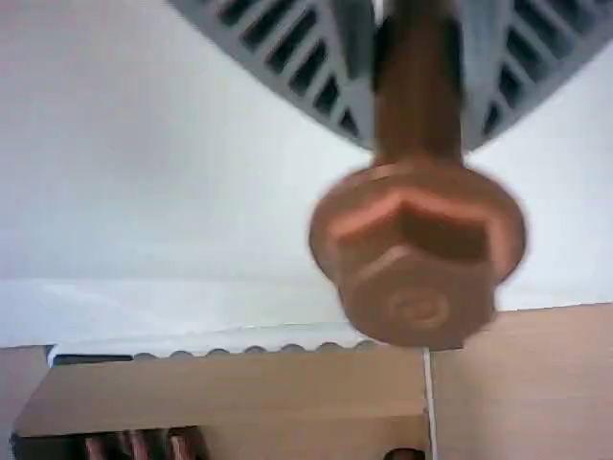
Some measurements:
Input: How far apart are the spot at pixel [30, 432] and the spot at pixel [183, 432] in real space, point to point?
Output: 0.091 metres
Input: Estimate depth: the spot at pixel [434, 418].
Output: 0.284 metres
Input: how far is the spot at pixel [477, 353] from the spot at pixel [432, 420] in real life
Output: 0.056 metres
